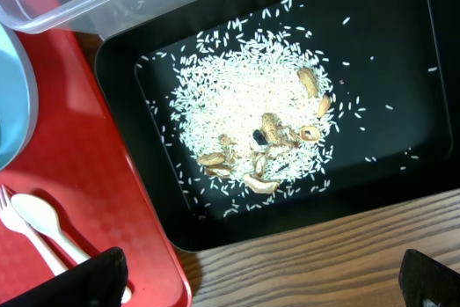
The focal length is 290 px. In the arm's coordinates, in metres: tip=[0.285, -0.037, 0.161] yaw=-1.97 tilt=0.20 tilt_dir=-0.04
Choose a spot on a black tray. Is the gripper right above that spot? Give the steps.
Black tray: at (436, 127)
Spot straight below the gripper: (277, 153)
Gap right in the image ≈ 0.134 m
Gap up in the image ≈ 0.025 m
Image right, in the arm's axes = (cos(yaw), sin(yaw)) = (cos(-1.97), sin(-1.97)) = (-0.389, -0.921)
Image up, in the arm's axes = (-sin(yaw), cos(yaw)) = (0.921, -0.389)
Move = gap right · image right + gap up · image up = 0.134 · (-0.389, -0.921) + 0.025 · (0.921, -0.389) = (-0.029, -0.133) m
Goal = tip + move = (0.285, -0.037) + (-0.029, -0.133) = (0.256, -0.170) m
Distance to move = √((-0.029)² + (-0.133)²) = 0.136 m
Lined up (within 0.02 m)? 0.136 ≥ 0.02, so no
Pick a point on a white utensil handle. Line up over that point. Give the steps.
White utensil handle: at (55, 264)
Spot straight below the gripper: (277, 153)
Gap right in the image ≈ -0.240 m
Gap up in the image ≈ -0.132 m
Image right, in the arm's axes = (cos(yaw), sin(yaw)) = (cos(-1.97), sin(-1.97)) = (-0.389, -0.921)
Image up, in the arm's axes = (-sin(yaw), cos(yaw)) = (0.921, -0.389)
Move = gap right · image right + gap up · image up = -0.240 · (-0.389, -0.921) + (-0.132) · (0.921, -0.389) = (-0.028, 0.272) m
Goal = tip + move = (0.285, -0.037) + (-0.028, 0.272) = (0.257, 0.235) m
Distance to move = √((-0.028)² + 0.272²) = 0.273 m
Lined up already (within 0.02 m)? 0.273 ≥ 0.02, so no
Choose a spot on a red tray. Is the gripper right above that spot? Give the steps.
Red tray: at (73, 168)
Spot straight below the gripper: (277, 153)
Gap right in the image ≈ -0.204 m
Gap up in the image ≈ -0.022 m
Image right, in the arm's axes = (cos(yaw), sin(yaw)) = (cos(-1.97), sin(-1.97)) = (-0.389, -0.921)
Image up, in the arm's axes = (-sin(yaw), cos(yaw)) = (0.921, -0.389)
Move = gap right · image right + gap up · image up = -0.204 · (-0.389, -0.921) + (-0.022) · (0.921, -0.389) = (0.059, 0.196) m
Goal = tip + move = (0.285, -0.037) + (0.059, 0.196) = (0.344, 0.159) m
Distance to move = √(0.059² + 0.196²) = 0.205 m
Lined up (within 0.02 m)? 0.205 ≥ 0.02, so no
